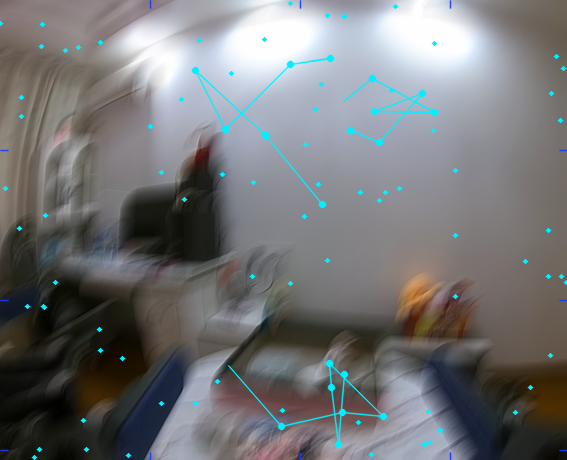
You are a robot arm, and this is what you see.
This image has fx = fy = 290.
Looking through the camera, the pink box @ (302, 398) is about 0.37 m away.
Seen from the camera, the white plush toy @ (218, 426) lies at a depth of 0.30 m.
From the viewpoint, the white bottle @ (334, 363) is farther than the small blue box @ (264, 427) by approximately 0.13 m.
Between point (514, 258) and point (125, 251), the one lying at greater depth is point (125, 251).
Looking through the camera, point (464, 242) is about 1.33 m away.
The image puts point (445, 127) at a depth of 1.34 m.
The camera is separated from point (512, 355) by 1.23 m.
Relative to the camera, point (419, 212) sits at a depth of 1.40 m.
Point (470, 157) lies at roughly 1.30 m from the camera.
